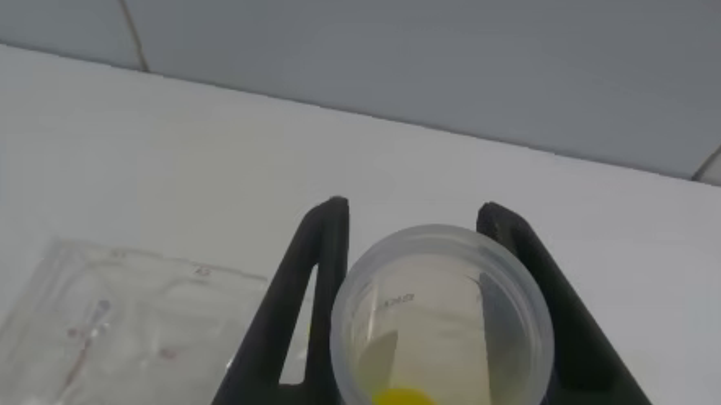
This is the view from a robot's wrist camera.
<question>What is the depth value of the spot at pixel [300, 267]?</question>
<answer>101 mm</answer>
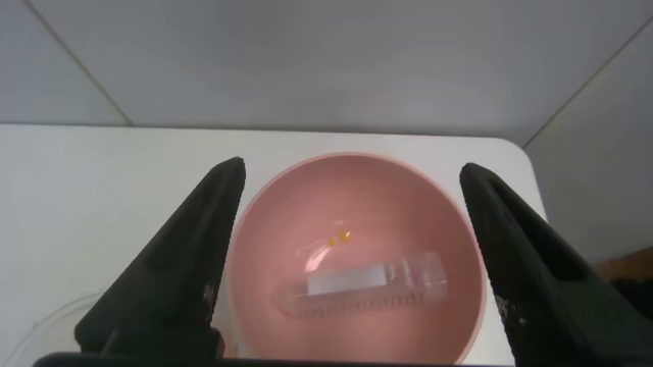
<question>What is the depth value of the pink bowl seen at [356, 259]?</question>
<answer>255 mm</answer>
